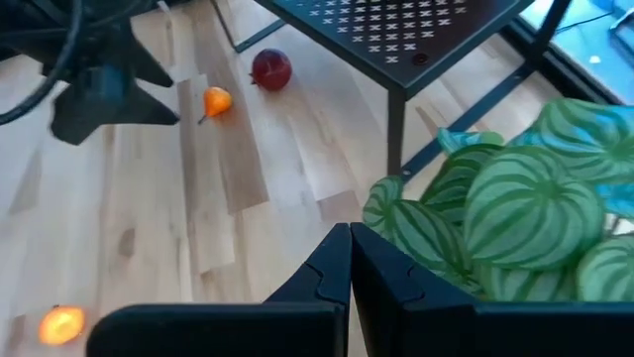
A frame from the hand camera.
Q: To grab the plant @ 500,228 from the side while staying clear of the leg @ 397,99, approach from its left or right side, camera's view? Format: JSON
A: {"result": "right"}
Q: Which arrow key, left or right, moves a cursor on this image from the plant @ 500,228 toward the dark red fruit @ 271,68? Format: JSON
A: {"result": "left"}
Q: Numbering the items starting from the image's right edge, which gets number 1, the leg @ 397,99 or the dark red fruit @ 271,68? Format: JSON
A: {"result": "the leg"}
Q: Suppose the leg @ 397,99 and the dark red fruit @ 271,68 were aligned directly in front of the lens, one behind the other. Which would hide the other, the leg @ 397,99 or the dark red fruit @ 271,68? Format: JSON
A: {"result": "the leg"}
